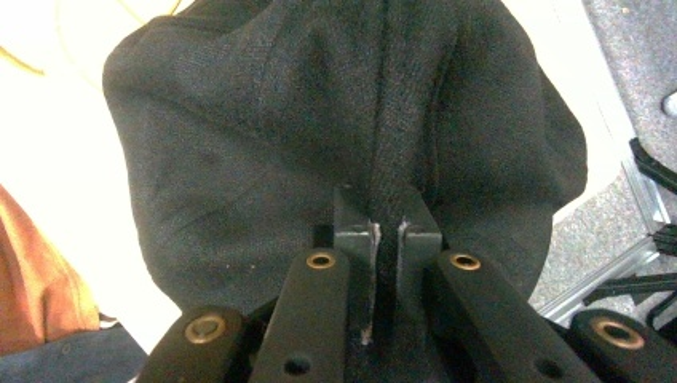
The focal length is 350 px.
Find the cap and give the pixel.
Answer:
(336, 130)

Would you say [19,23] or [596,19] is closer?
[19,23]

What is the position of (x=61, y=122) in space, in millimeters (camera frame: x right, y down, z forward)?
(-267, -67, 333)

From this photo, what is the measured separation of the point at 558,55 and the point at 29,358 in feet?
2.288

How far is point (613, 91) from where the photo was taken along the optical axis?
3.586ft

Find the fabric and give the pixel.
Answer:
(387, 229)

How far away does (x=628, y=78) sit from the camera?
1.098 m

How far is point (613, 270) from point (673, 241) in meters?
0.217

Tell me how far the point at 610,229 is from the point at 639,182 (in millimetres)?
178

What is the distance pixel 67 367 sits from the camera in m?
0.413

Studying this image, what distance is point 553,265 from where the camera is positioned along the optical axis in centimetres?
115.6

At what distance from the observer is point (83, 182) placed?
343 mm

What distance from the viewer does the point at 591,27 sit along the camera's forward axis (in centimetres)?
104.9

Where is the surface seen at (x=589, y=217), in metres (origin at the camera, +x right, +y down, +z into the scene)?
(0.849, 0.090, 1.160)

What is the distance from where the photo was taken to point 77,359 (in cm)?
42.3

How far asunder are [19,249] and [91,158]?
0.436ft

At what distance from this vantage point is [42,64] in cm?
32.4

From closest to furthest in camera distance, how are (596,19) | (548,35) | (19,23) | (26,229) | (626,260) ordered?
(19,23) < (26,229) < (548,35) < (596,19) < (626,260)

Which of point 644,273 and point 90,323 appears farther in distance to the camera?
point 644,273
